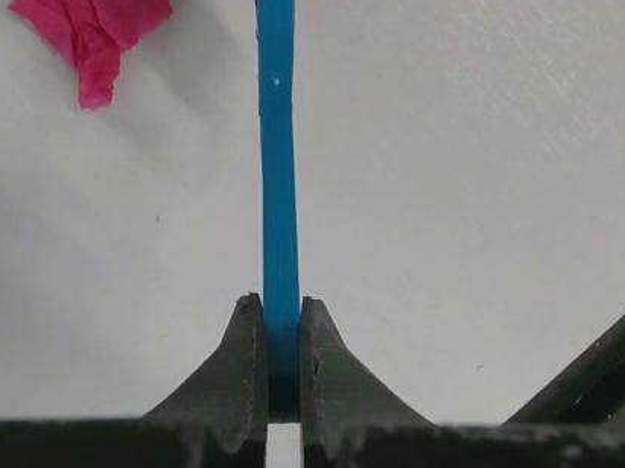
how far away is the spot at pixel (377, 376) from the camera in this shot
The camera is 0.317 m from the spot at pixel (377, 376).
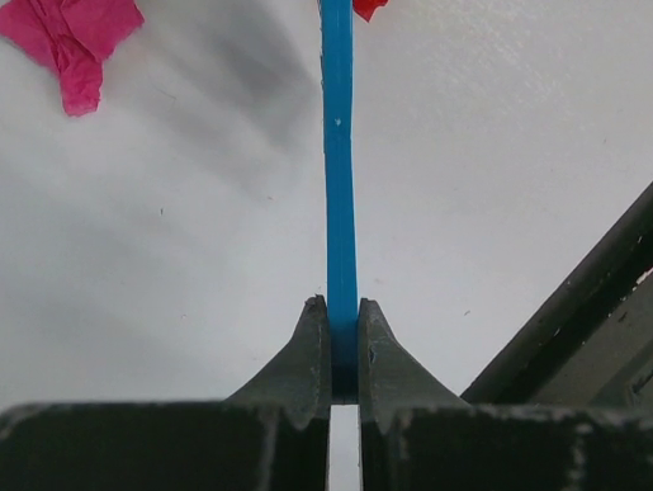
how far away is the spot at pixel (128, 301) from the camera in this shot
The camera is 0.278 m from the spot at pixel (128, 301).
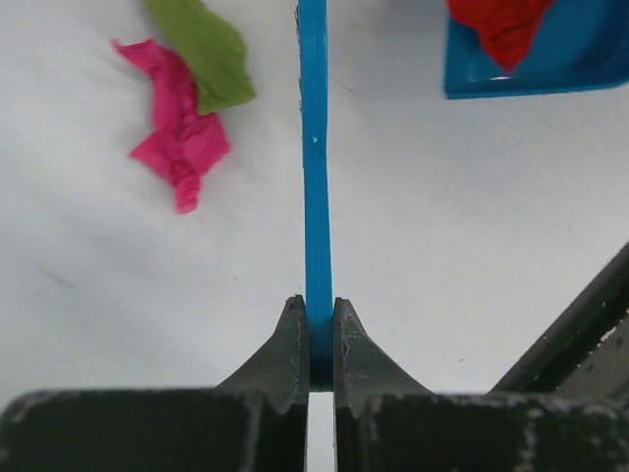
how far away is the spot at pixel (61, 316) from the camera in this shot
The camera is 0.319 m from the spot at pixel (61, 316).
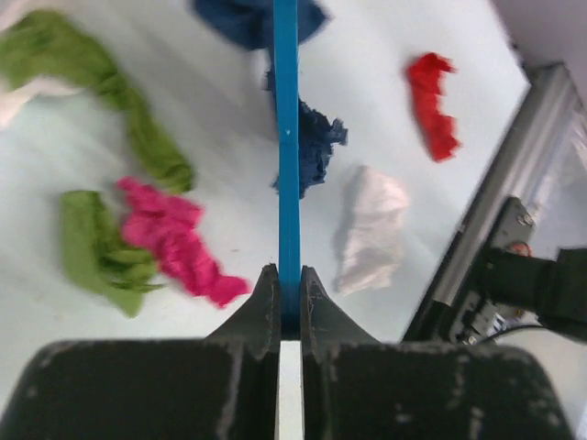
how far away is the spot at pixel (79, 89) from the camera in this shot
The camera is 0.202 m from the spot at pixel (79, 89).
